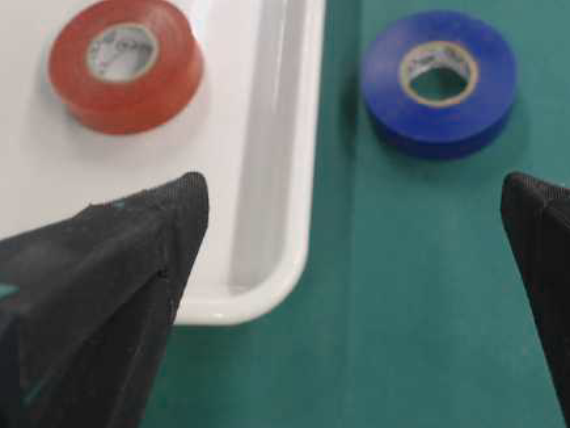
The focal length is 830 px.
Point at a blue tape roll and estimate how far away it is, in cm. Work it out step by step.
Position in the image: (452, 128)
Edge pixels: (362, 84), (515, 84)
Size in the image = 515 - 362 = 153 px
Physical size ~ 7.3 cm
Depth = focal length * physical size / size in the image = 830 * 7.3 / 153 = 39.6 cm
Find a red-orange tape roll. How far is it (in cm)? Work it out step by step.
Position in the image: (126, 61)
Edge pixels: (57, 94), (193, 37)
Size in the image = sqrt((193 - 57)**2 + (94 - 37)**2) = 147 px
Physical size ~ 7.1 cm
Depth = focal length * physical size / size in the image = 830 * 7.1 / 147 = 40.1 cm
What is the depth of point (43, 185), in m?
0.412
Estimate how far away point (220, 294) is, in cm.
37.6
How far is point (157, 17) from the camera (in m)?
0.424
